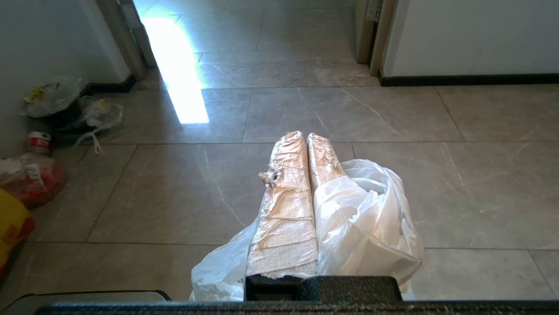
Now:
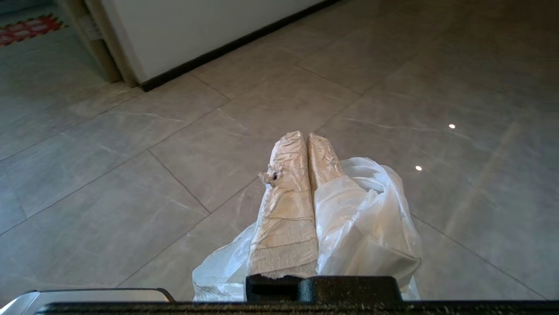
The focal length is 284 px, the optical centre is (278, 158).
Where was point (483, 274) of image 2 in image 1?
[479, 214]
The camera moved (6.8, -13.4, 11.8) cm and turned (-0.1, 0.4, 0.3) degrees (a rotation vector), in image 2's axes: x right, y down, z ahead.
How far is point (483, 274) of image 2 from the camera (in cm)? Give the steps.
In image 1: (479, 214)
Lens distortion: small
Corrected for the turn = (479, 214) rotated by (0.1, -0.4, -0.3) degrees = (476, 212)
Disparity in y = 212 - 274 = -62 px
Pixels from centre = 212 - 158 = 54 px
Depth = (focal length × move down - pixels from centre × move ahead) / disparity = (284 × (-13.4) - 54 × 11.8) / (-62) = (-3805.6 - 637.2) / (-62) = -4442.8 / (-62) = 71.7 cm
